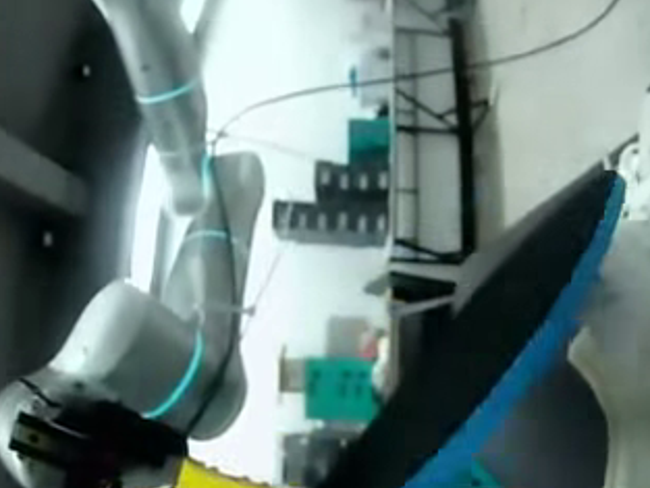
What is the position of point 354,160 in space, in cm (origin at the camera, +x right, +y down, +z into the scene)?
(19.3, -57.2, 296.5)

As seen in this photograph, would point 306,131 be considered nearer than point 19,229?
No

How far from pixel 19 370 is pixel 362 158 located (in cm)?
278.2

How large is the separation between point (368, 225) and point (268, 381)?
1.35 m

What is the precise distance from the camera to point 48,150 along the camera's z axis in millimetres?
2802

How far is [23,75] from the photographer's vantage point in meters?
2.42

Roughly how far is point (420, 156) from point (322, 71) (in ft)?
3.56

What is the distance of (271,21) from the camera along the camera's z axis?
3653 mm

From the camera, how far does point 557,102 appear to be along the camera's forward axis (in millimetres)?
1895

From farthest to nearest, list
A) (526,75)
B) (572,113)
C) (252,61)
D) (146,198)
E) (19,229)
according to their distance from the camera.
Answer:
1. (252,61)
2. (146,198)
3. (19,229)
4. (526,75)
5. (572,113)

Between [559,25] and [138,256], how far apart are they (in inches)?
121.50

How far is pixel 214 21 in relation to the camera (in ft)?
12.20

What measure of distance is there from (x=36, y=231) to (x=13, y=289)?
18.38 inches

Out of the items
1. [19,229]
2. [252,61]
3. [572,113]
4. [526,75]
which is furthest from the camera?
[252,61]

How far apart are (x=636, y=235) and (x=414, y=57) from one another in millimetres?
3905

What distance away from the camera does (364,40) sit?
3250 mm

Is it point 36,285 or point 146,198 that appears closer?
point 36,285

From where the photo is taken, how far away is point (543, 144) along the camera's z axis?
6.839 ft

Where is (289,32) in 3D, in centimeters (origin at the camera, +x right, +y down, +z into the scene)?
(-32.0, -191.9, 361.2)

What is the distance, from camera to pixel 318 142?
3309mm

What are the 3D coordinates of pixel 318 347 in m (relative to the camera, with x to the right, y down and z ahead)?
(-0.047, 0.754, 3.135)

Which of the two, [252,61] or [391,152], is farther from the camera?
[252,61]

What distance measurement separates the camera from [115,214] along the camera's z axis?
3.21 metres
